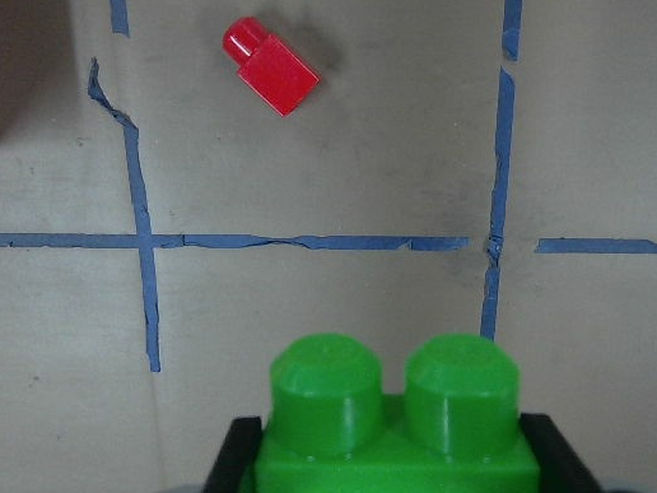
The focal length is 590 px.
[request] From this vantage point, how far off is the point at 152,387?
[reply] Approximately 44 centimetres.
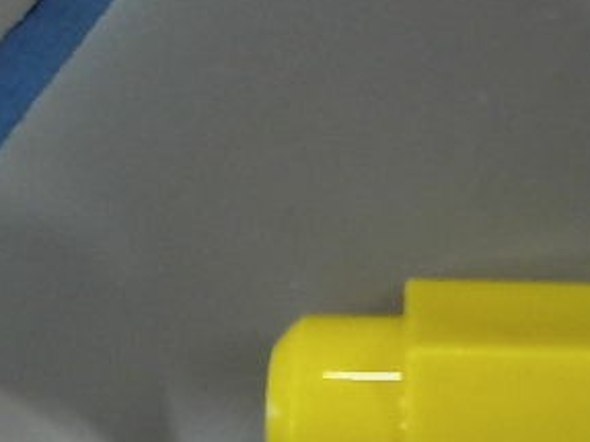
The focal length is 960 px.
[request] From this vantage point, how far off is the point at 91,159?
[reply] Approximately 16 centimetres.
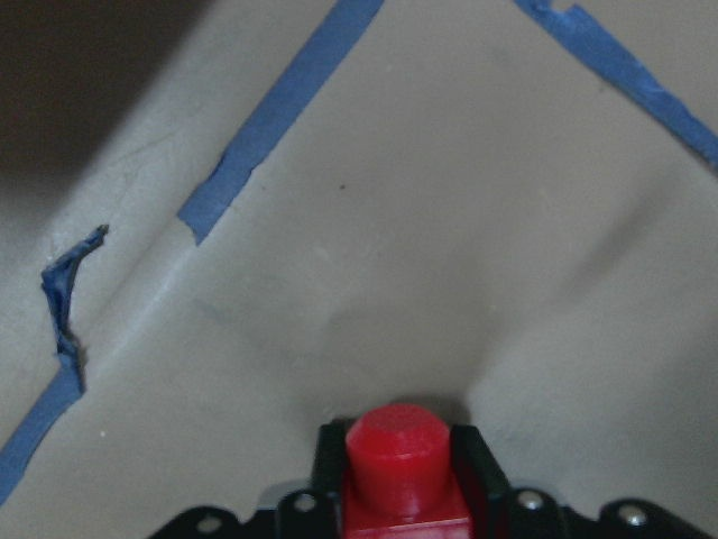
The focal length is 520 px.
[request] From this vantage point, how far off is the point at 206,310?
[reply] Approximately 15 centimetres.
